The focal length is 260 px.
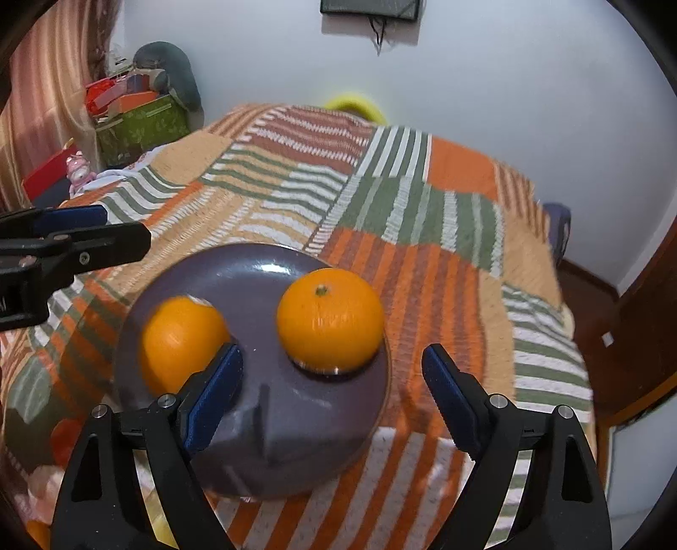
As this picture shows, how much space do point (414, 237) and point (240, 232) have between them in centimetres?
18.1

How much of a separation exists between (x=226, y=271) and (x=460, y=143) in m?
1.177

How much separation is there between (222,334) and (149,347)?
0.151ft

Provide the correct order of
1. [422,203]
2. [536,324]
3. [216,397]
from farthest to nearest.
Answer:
[422,203] → [536,324] → [216,397]

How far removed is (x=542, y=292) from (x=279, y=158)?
0.401m

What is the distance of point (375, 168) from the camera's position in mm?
356

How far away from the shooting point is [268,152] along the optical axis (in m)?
0.351

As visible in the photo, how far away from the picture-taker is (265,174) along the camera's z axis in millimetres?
328

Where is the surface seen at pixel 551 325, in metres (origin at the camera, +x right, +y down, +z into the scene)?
(0.249, 0.050, 0.214)

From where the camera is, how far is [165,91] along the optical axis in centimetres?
93.4

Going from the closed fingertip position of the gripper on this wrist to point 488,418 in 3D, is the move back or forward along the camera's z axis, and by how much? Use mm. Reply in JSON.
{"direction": "back", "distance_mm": 68}

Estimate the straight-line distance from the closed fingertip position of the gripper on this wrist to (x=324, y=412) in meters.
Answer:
0.048

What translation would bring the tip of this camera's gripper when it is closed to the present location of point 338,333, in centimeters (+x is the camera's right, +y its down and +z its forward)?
(0.3, -0.9, 0.7)

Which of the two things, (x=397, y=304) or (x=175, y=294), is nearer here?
(x=175, y=294)

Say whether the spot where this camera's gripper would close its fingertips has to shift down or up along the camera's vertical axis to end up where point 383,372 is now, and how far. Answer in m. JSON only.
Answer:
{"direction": "down", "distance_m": 0.024}

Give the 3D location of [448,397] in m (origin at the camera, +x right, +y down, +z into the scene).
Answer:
(0.041, 0.041, 0.079)

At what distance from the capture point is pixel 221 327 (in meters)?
0.146

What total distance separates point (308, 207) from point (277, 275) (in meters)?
0.116

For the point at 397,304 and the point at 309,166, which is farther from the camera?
the point at 309,166

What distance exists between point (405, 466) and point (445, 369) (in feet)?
0.302

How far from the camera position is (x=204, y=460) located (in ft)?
0.377

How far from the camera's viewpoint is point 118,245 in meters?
0.086

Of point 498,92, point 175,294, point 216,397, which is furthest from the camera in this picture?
point 498,92

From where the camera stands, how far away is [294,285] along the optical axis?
0.161 m

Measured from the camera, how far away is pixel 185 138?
13.62 inches

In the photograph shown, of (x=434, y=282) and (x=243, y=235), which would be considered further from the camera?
(x=243, y=235)

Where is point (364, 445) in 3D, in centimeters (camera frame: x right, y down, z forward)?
(1.9, 9.7, 13.1)
